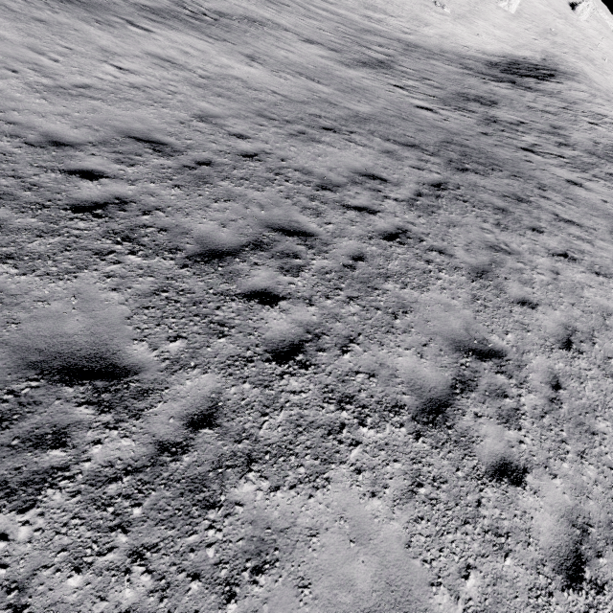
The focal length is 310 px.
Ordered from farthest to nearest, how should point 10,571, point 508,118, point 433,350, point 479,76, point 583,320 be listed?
point 479,76 → point 508,118 → point 583,320 → point 433,350 → point 10,571

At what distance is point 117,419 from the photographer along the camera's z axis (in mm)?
3158

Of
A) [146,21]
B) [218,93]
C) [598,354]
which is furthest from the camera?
[146,21]

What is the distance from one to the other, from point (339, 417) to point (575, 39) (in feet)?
310

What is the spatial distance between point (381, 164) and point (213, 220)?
6.34 metres

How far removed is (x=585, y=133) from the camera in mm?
21484

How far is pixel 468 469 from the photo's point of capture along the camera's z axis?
388cm

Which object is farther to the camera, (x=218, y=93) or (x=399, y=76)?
(x=399, y=76)

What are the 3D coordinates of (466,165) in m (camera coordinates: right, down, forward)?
(6.09, -5.37, 11.64)

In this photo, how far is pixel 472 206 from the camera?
926cm

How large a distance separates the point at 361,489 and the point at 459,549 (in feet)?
3.88

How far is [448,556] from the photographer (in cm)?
320

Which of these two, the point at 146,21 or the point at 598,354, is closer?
the point at 598,354

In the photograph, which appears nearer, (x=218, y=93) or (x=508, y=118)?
(x=218, y=93)

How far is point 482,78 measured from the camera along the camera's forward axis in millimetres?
28484

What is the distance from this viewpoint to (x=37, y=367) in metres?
3.28

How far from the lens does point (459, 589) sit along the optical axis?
3037 mm

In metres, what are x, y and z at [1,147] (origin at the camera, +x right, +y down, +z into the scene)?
(-5.41, -2.81, 5.44)

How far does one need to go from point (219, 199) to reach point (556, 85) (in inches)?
1842

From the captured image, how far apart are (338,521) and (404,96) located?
19828 mm

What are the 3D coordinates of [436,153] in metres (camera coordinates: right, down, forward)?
(4.93, -5.80, 11.63)

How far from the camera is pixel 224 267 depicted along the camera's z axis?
196 inches

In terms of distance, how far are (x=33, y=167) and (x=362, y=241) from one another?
20.2 feet
